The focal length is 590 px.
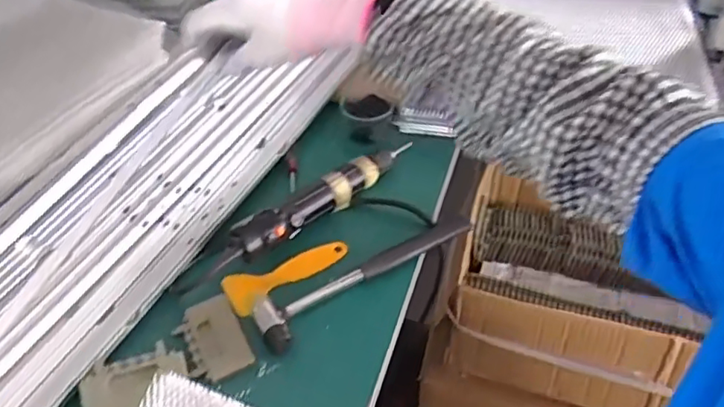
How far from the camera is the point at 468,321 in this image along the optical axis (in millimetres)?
733

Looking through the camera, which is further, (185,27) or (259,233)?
(259,233)

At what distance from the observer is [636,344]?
0.66m

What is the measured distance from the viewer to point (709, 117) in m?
0.34

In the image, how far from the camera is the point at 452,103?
472 millimetres

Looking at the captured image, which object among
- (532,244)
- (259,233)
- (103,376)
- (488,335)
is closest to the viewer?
(103,376)

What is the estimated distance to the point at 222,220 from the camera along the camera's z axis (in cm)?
64.0

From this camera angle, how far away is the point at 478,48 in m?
0.43

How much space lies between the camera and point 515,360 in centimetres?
73.2

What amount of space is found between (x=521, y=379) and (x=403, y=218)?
274mm

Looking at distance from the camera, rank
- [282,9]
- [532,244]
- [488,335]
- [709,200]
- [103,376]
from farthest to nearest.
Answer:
1. [532,244]
2. [488,335]
3. [103,376]
4. [282,9]
5. [709,200]

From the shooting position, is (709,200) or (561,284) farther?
(561,284)

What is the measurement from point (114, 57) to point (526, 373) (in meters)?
0.64

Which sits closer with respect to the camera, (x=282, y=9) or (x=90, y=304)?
(x=282, y=9)

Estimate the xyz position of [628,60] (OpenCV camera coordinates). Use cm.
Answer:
(33.2, -17.9, 73.7)

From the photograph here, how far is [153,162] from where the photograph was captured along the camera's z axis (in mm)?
599

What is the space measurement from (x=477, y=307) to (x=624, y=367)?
17.5 centimetres

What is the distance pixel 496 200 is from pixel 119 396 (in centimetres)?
57.2

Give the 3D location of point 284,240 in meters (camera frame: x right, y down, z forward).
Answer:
(-0.081, 0.039, 0.620)

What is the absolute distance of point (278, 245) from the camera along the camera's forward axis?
2.024ft

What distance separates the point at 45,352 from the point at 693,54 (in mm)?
765

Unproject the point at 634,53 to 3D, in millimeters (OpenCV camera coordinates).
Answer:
(341, -187, 739)

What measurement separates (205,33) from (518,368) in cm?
53.6
